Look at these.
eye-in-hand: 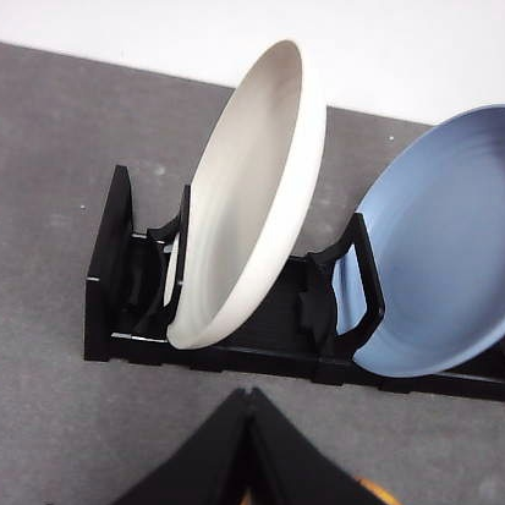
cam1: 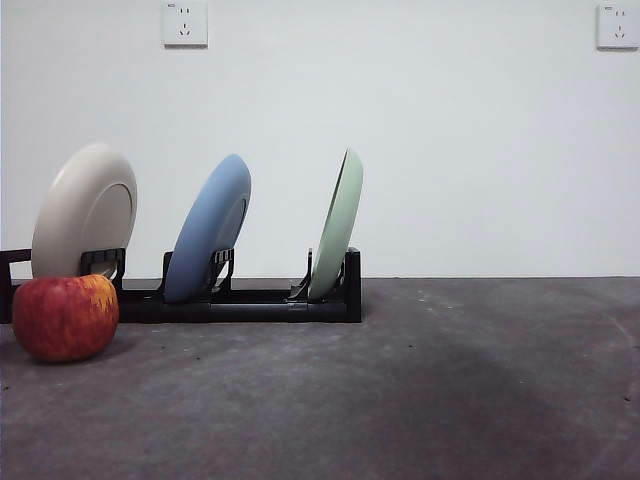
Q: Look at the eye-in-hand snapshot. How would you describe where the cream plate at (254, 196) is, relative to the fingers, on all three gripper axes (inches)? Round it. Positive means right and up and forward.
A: +0, +0, +10
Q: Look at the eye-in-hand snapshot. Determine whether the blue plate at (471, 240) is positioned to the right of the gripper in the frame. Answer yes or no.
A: Yes
